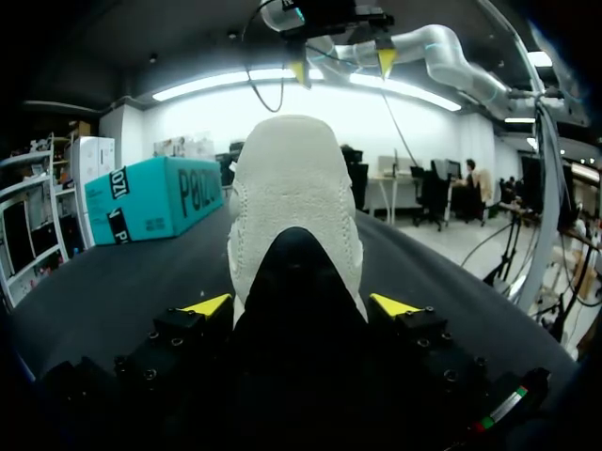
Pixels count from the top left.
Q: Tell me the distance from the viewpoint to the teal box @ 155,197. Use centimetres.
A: 29.7 centimetres
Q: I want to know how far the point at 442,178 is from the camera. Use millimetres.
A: 2146 millimetres
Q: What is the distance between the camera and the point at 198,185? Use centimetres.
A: 45.2 centimetres
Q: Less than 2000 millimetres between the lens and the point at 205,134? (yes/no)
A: no
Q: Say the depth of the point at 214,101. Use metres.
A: 2.632 metres
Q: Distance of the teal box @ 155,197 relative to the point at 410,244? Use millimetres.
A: 436 millimetres
